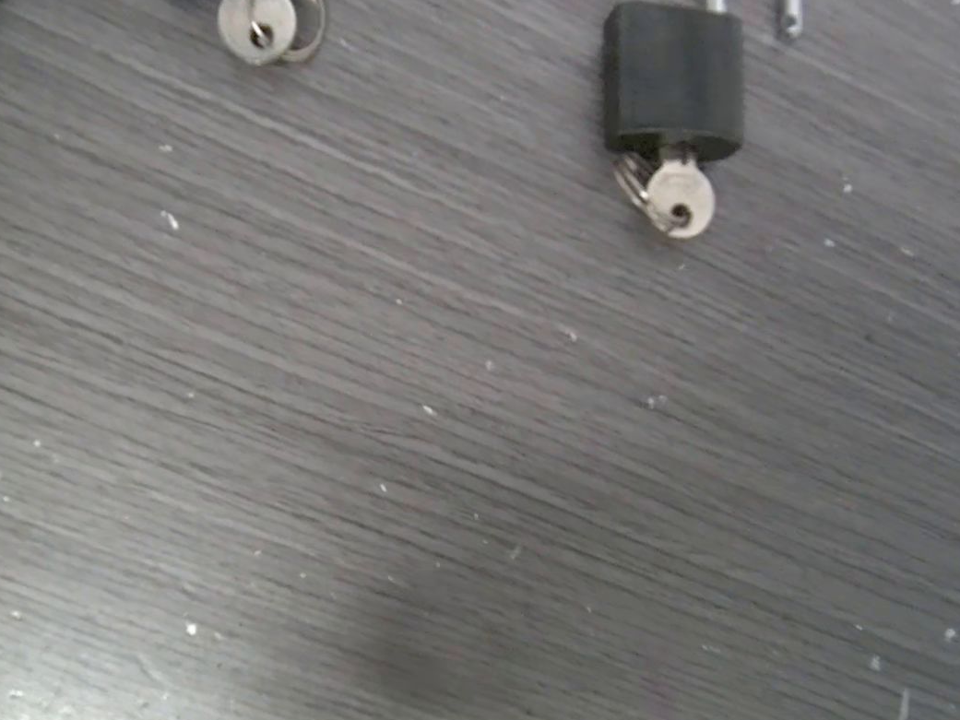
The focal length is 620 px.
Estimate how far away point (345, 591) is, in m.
0.14
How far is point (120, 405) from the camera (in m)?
0.14
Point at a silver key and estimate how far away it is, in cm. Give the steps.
Pixel: (258, 33)
Endpoints: (224, 42), (292, 4)
Span in the image = sqrt((292 - 224)^2 + (42 - 4)^2) = 78 px
Actual span: about 1.7 cm
Depth = focal length * actual span / span in the image = 620 * 1.7 / 78 = 13.5 cm
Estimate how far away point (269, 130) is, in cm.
14.0
